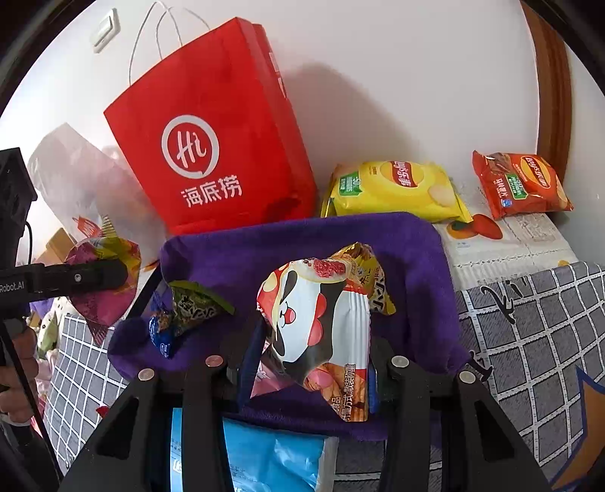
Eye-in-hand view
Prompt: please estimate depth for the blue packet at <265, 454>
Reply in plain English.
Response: Relative to the camera, the blue packet at <265, 454> sits at a depth of 0.087 m.

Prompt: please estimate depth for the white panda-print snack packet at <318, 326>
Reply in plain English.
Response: Relative to the camera, the white panda-print snack packet at <318, 326> sits at a depth of 0.089 m.

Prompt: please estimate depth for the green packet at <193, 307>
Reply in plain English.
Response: Relative to the camera, the green packet at <193, 307> sits at a depth of 0.211 m.

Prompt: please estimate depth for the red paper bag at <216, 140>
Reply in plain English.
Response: Relative to the camera, the red paper bag at <216, 140> sits at a depth of 0.219 m.

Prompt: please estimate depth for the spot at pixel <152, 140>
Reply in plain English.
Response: Relative to the camera, the spot at pixel <152, 140> sits at a depth of 0.217 m.

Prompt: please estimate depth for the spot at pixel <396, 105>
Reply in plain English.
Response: Relative to the camera, the spot at pixel <396, 105> sits at a depth of 0.278 m.

